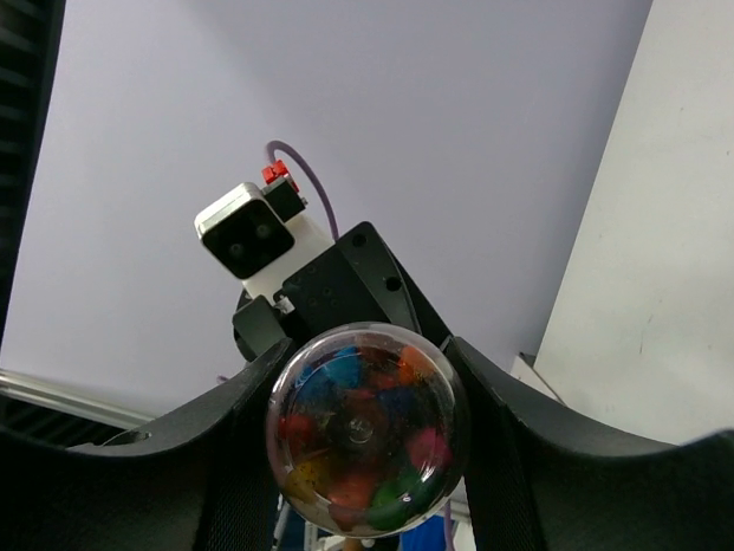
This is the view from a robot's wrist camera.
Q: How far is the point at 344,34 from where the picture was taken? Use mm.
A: Roughly 756 millimeters.
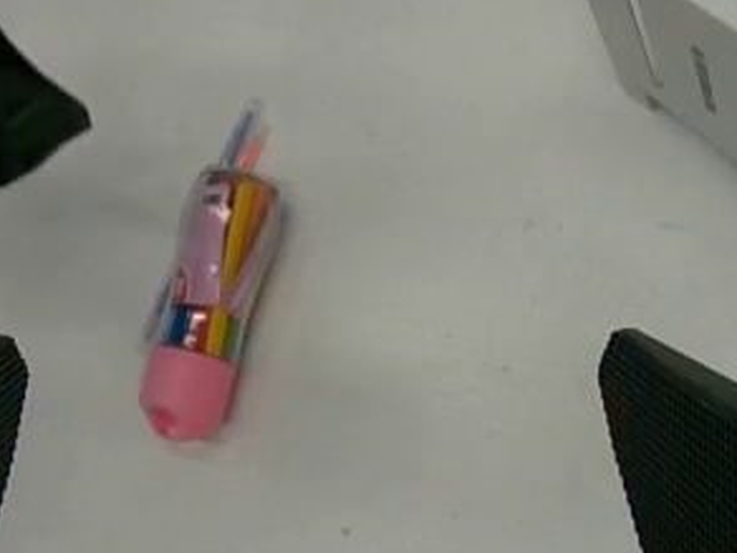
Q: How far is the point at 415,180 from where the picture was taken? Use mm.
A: Roughly 493 millimeters.
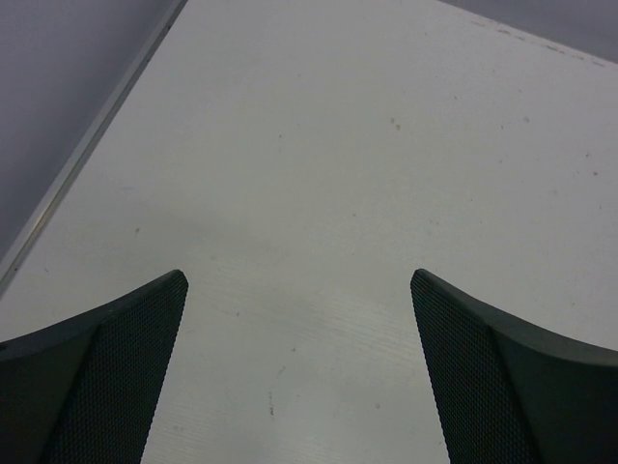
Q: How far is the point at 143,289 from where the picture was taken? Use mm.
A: Roughly 124 millimeters.
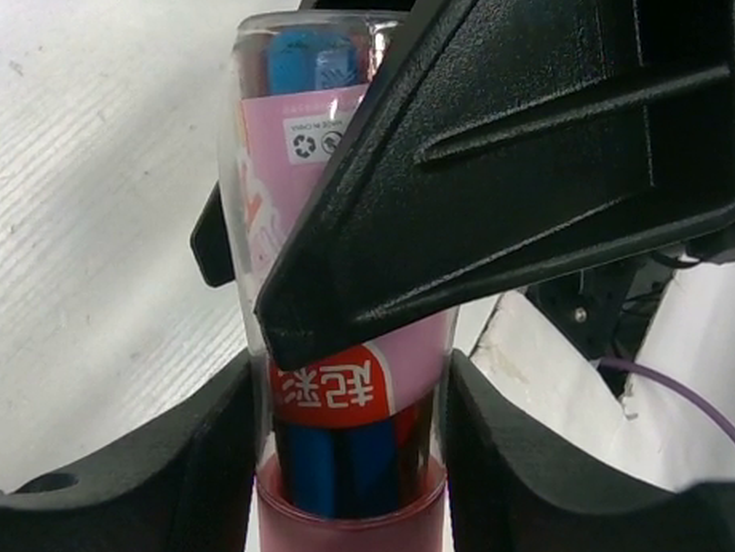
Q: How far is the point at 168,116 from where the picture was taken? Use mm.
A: Roughly 303 millimeters.
